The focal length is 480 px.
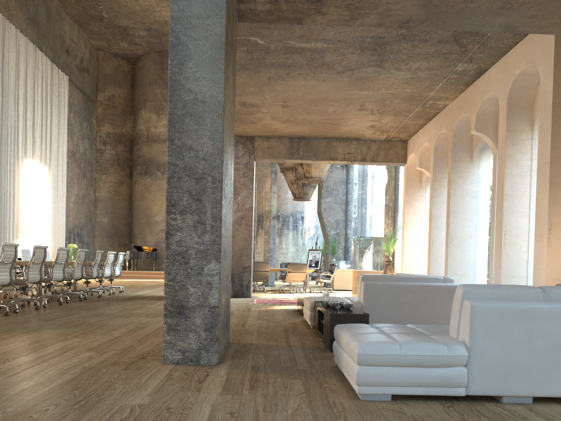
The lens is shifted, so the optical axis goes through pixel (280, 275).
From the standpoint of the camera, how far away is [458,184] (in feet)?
28.6

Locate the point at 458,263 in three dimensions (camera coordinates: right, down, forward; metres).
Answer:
(3.24, -0.22, 8.77)

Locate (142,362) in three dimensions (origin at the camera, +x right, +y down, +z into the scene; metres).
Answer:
(-1.11, 0.70, 3.88)

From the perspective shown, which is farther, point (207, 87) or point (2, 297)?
point (2, 297)

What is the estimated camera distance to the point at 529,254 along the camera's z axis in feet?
22.2

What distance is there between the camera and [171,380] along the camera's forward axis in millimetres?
3297

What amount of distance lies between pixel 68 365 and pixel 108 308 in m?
4.68

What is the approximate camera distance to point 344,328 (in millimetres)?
3595

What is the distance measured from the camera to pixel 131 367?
367 centimetres

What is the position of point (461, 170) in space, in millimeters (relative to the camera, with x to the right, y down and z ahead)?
(3282, -1900, 8728)

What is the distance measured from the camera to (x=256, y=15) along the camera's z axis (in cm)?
474

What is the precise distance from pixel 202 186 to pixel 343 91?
5.48 metres

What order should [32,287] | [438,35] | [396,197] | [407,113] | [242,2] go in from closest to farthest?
[242,2]
[438,35]
[407,113]
[32,287]
[396,197]

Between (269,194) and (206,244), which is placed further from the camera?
(269,194)

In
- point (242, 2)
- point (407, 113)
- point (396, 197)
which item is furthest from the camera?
point (396, 197)

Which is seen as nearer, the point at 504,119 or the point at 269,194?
the point at 504,119

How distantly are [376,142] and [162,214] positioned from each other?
51.3 ft

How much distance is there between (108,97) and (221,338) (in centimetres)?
2468

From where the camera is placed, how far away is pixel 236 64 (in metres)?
7.37

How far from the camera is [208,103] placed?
3.79 m

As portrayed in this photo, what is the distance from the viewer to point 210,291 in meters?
3.83

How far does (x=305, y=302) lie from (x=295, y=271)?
7.09 m

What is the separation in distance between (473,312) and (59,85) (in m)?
21.6
